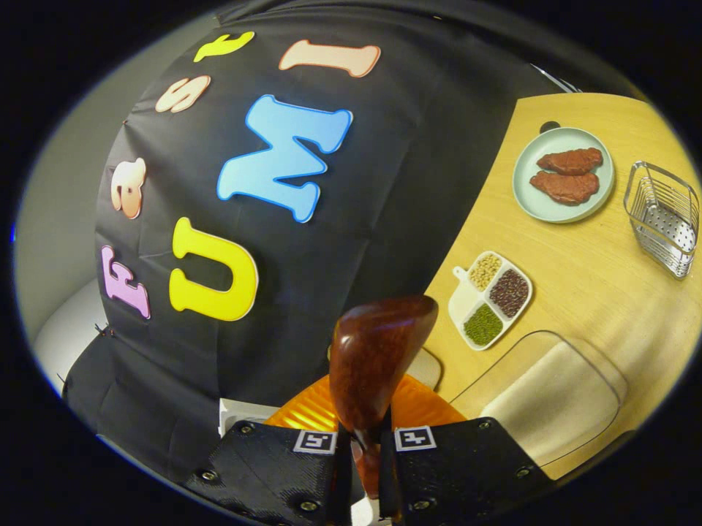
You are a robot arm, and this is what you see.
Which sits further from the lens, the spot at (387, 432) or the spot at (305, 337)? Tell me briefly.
The spot at (305, 337) is the more distant one.
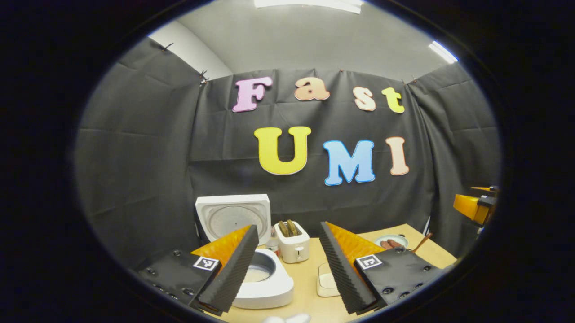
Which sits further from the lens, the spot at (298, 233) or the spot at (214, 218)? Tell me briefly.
The spot at (298, 233) is the more distant one.
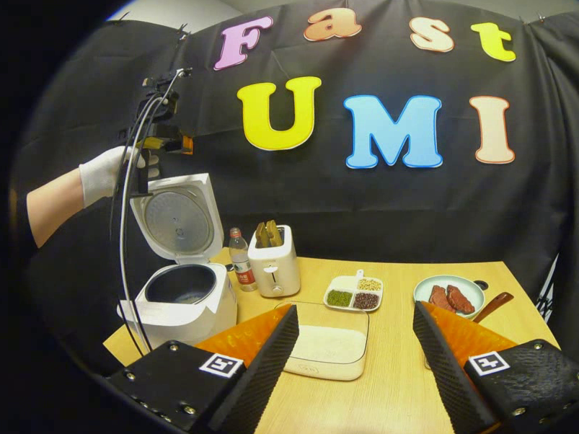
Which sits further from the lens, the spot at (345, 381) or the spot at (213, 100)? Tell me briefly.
The spot at (213, 100) is the more distant one.
